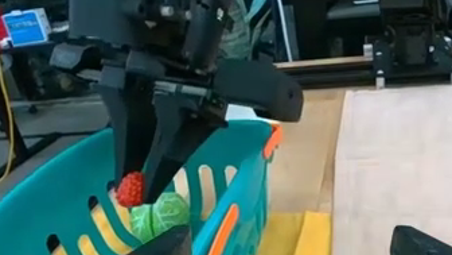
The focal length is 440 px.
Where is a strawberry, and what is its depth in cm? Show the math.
Position in the image: (132, 186)
Edge pixels: (129, 173), (129, 207)
Size in the image = 207 − 173 = 34 px
Physical size ≈ 2.4 cm
Distance from the camera = focal length × physical size ÷ size in the image = 440 × 2.4 ÷ 34 = 31.1 cm
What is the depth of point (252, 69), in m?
0.274
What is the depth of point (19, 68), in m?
3.586
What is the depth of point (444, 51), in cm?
66.2
